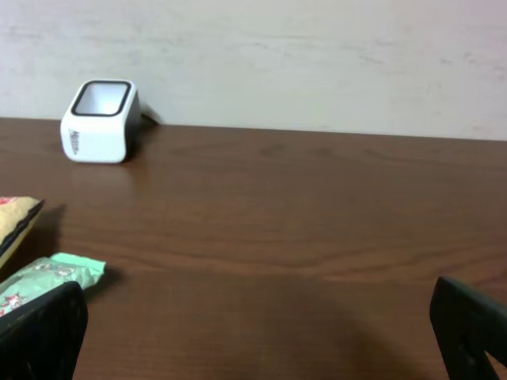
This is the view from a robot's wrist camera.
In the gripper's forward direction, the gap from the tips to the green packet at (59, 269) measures 13.6 centimetres.
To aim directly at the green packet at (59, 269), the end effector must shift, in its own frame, down.
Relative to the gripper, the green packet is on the left.
